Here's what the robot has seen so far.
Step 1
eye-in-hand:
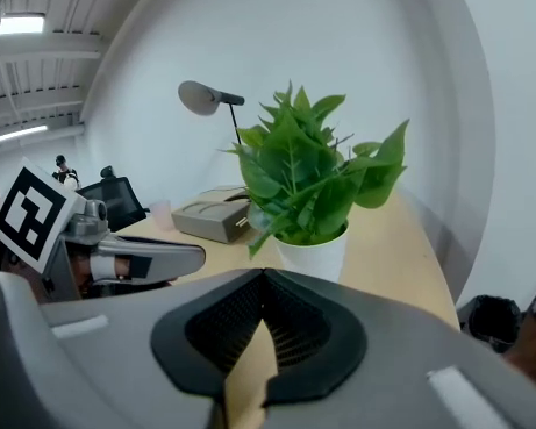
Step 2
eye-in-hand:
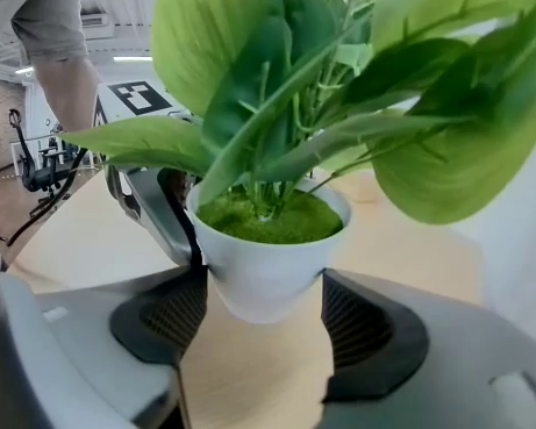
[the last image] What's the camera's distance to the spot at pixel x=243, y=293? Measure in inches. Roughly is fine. 4 in
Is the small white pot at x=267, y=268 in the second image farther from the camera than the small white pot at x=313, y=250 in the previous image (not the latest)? nope
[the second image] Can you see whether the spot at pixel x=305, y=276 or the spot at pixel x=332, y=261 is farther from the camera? the spot at pixel x=332, y=261
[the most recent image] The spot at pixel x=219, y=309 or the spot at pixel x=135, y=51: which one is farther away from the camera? the spot at pixel x=135, y=51
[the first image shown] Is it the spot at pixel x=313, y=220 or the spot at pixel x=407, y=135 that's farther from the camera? the spot at pixel x=407, y=135
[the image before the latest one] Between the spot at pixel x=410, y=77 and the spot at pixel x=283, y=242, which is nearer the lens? the spot at pixel x=283, y=242
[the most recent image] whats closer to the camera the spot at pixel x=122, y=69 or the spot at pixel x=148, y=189 the spot at pixel x=148, y=189
